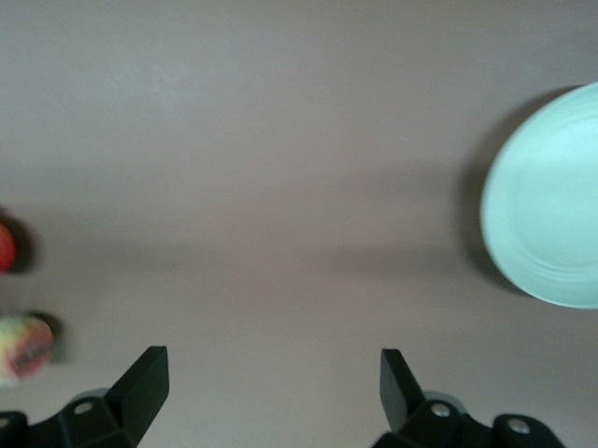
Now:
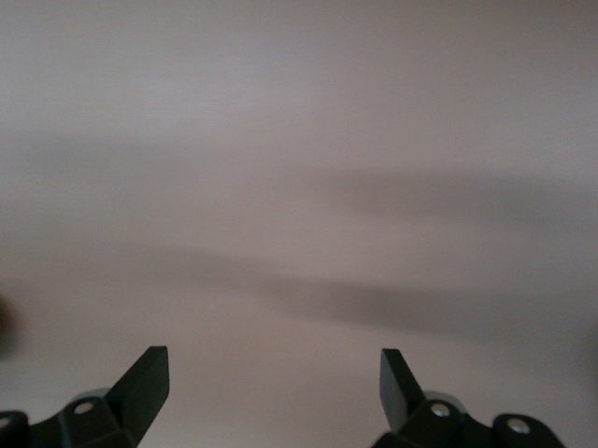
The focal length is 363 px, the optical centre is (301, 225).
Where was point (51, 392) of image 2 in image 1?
[75, 295]
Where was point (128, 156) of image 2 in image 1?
[111, 99]
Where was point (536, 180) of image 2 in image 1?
[395, 80]
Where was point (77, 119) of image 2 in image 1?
[69, 76]
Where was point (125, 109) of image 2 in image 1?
[105, 63]
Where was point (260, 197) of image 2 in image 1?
[210, 117]
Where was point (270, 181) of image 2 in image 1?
[215, 104]
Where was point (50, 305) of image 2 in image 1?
[66, 224]
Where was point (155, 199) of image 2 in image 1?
[135, 129]
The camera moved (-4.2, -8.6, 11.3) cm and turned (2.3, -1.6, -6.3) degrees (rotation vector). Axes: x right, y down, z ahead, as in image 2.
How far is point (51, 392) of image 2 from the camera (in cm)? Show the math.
In image 1: (75, 295)
Lens distortion: small
With the camera's turn undone = (75, 295) rotated by (-2.3, 1.6, 6.3) degrees = (80, 284)
Disparity in y = 284 − 392 = -108 px
Pixels from centre = 284 − 225 = 59 px
Depth = (focal length × move down − pixels from centre × move ahead) ÷ disparity = (363 × (-8.6) − 59 × 11.3) ÷ (-108) = (-3121.8 − 666.7) ÷ (-108) = -3788.5 ÷ (-108) = 35.1 cm
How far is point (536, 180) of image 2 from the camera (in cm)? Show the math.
In image 1: (395, 80)
Lens distortion: small
With the camera's turn undone = (395, 80) rotated by (-2.3, 1.6, 6.3) degrees = (419, 107)
Disparity in x = 419 − 536 = -117 px
Pixels from centre = 419 − 301 = 118 px
Depth = (focal length × move right − pixels from centre × move ahead) ÷ disparity = (363 × (-4.2) − 118 × 11.3) ÷ (-117) = (-1524.6 − 1333.4) ÷ (-117) = -2858 ÷ (-117) = 24.4 cm
